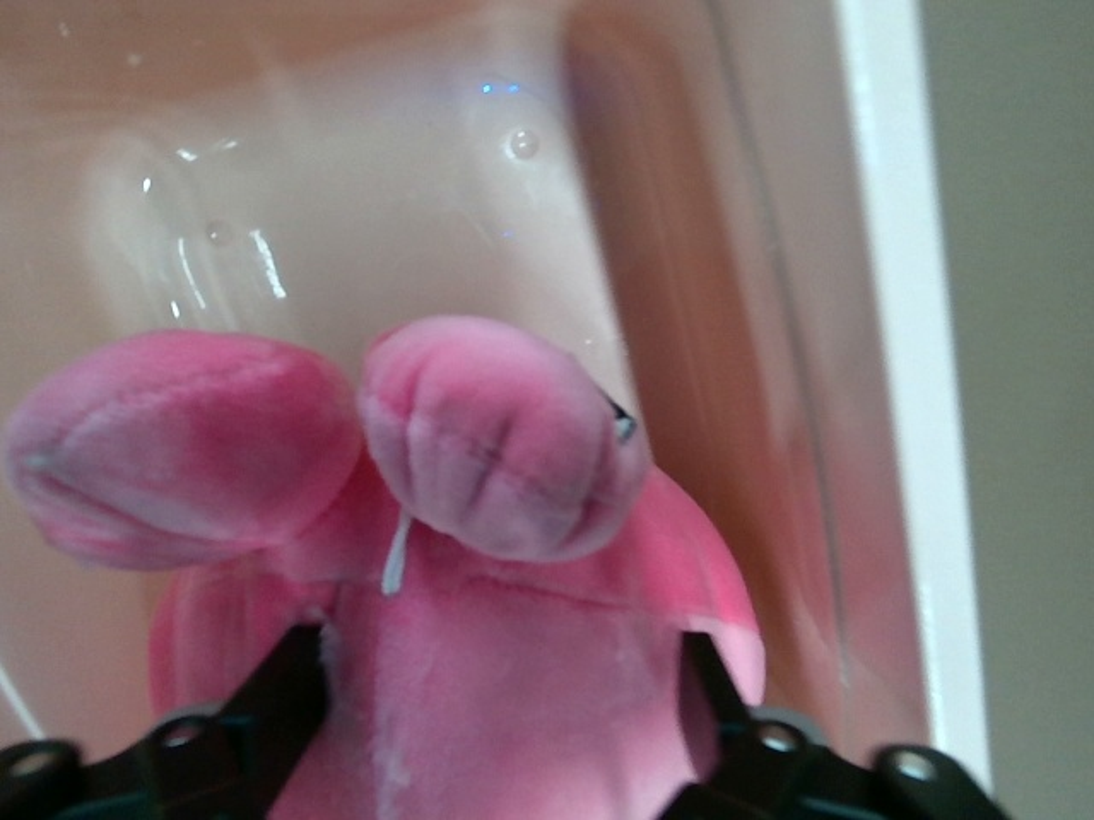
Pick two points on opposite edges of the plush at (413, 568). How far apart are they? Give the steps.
Real span ≈ 14.4 cm
Edges: (122, 568), (735, 568)
Span in pixels = 735 − 122 = 613 px
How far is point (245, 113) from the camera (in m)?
0.223
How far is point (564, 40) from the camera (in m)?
0.219
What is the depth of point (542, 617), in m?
0.157
